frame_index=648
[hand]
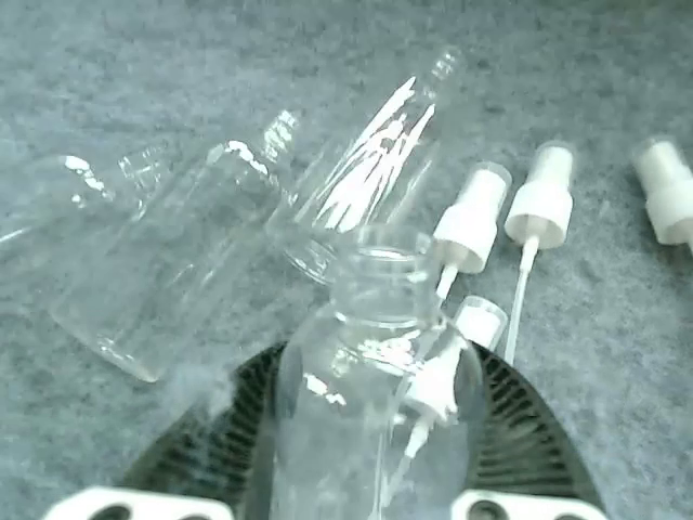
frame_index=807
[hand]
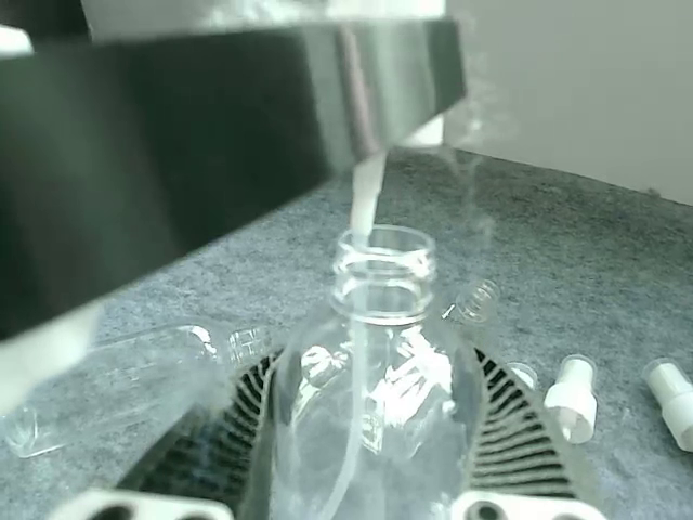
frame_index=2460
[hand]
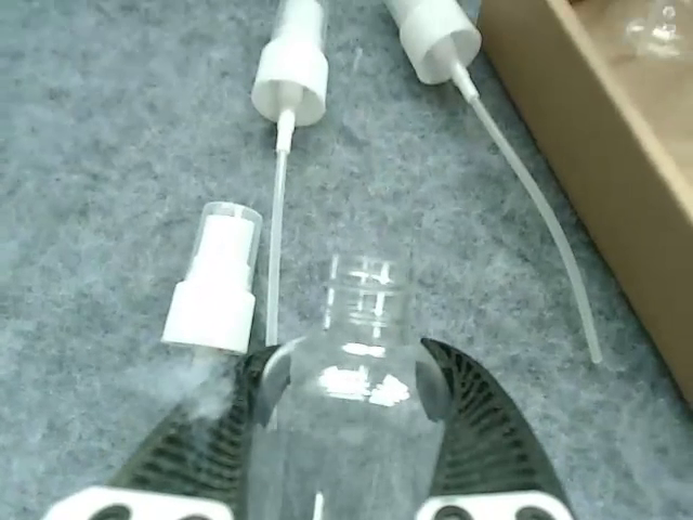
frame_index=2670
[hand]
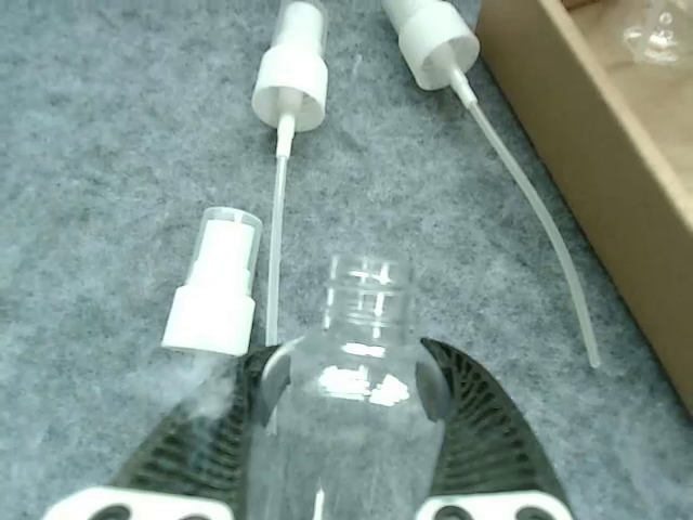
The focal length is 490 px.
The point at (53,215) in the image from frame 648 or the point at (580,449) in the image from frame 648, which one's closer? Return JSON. {"estimate": "point at (580,449) in the image from frame 648"}
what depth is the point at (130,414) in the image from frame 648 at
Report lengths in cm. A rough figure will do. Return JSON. {"estimate_cm": 18}
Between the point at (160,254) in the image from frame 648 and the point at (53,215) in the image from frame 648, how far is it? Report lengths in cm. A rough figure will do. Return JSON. {"estimate_cm": 5}
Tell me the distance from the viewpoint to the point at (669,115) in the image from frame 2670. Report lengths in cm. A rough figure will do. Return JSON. {"estimate_cm": 17}
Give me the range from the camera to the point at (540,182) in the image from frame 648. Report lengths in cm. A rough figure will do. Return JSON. {"estimate_cm": 19}
